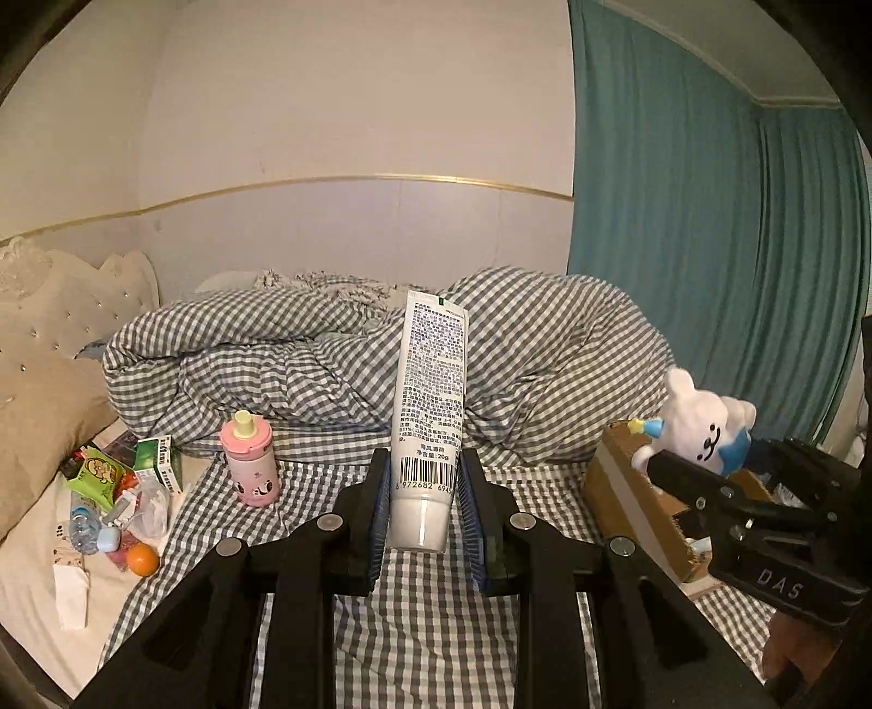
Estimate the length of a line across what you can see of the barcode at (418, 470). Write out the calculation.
True size ≈ 1.9 cm
Endpoints: (400, 468), (454, 475)
Size in pixels = √((454 - 400)² + (475 - 468)²) = 54 px
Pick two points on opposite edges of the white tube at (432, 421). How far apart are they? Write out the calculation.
True size ≈ 2.7 cm
Endpoints: (393, 419), (462, 424)
Size in pixels = √((462 - 393)² + (424 - 419)²) = 69 px
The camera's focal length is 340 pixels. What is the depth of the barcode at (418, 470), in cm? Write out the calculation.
Depth = focal length × true size / size in pixels = 340 × 1.9 / 54 = 12.0 cm
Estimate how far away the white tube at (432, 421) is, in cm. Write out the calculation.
Depth = focal length × true size / size in pixels = 340 × 2.7 / 69 = 13.3 cm
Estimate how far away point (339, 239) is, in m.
1.247
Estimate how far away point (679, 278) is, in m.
1.386
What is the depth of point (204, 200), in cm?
112.0
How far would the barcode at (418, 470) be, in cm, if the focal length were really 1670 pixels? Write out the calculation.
Depth = focal length × true size / size in pixels = 1670 × 1.9 / 54 = 58.8 cm
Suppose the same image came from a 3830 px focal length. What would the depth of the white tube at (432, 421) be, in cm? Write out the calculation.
Depth = focal length × true size / size in pixels = 3830 × 2.7 / 69 = 149.9 cm
